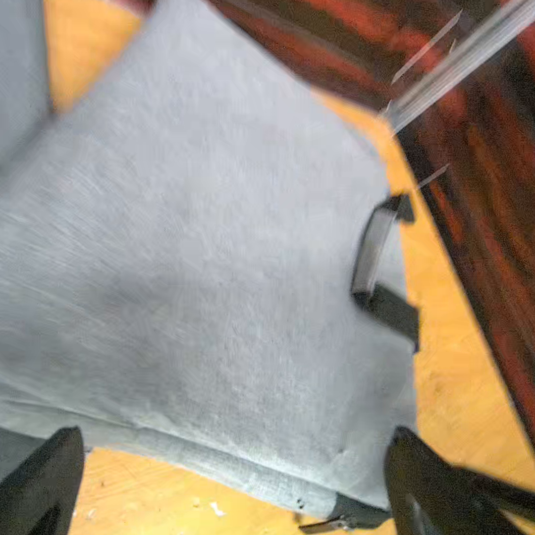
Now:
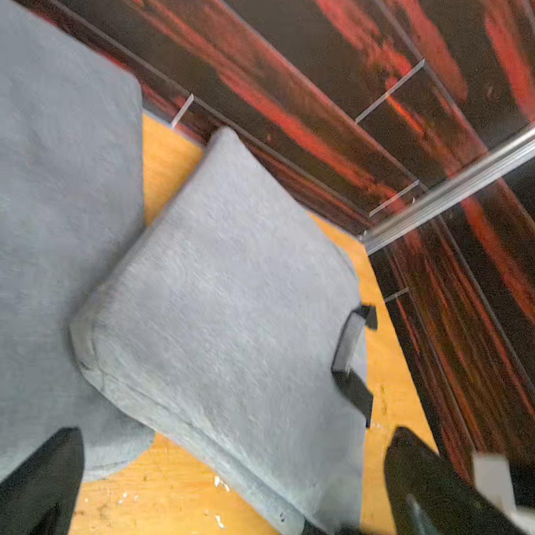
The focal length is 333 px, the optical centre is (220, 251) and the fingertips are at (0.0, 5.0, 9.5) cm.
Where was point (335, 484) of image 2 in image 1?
[375, 439]
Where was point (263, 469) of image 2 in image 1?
[263, 453]
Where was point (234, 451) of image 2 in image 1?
[212, 442]
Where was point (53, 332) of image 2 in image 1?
out of view
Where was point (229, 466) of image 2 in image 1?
[208, 464]
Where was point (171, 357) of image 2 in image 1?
[79, 339]
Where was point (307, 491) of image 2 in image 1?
[334, 461]
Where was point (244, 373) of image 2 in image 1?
[219, 329]
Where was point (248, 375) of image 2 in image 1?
[226, 331]
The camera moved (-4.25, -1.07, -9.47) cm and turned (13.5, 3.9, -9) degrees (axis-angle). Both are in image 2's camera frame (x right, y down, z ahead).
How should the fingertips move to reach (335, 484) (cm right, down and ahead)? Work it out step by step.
In image 1: (375, 439)
Lens distortion: small
Corrected for the turn = (375, 439) rotated by (-13.5, -3.9, 9) degrees = (333, 579)
Disparity in y = 579 - 484 = 95 px
Pixels from centre = 579 - 251 = 328 px
Depth = (focal length * move down - pixels from centre * move ahead) / disparity = (333 * (-1.07) - 328 * (-9.47)) / 95 = (-356.31 - (-3106.16)) / 95 = 2749.85 / 95 = 28.9 cm
Right of the camera: about 10.0 cm
Down from the camera: about 18.9 cm
Offset = (right, down, depth) - fingertips = (10.0, 18.9, 28.9) - (0.0, 5.0, 9.5) = (10.0, 13.9, 19.4) cm
Is that point where the fingertips would close? no
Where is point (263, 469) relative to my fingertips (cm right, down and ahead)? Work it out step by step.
In image 1: (263, 453)
Lens distortion: small
Corrected for the turn = (263, 453) rotated by (-13.5, -3.9, 9) degrees = (201, 583)
Disparity in y = 583 - 469 = 114 px
Pixels from centre = 583 - 251 = 332 px
Depth = (focal length * move down - pixels from centre * move ahead) / disparity = (333 * (-1.07) - 332 * (-9.47)) / 114 = (-356.31 - (-3144.04)) / 114 = 2787.73 / 114 = 24.5 cm
Right of the camera: about 3.1 cm
Down from the camera: about 15.0 cm
Offset = (right, down, depth) - fingertips = (3.1, 15.0, 24.5) - (0.0, 5.0, 9.5) = (3.1, 10.0, 15.0) cm
Is that point where the fingertips would close? no
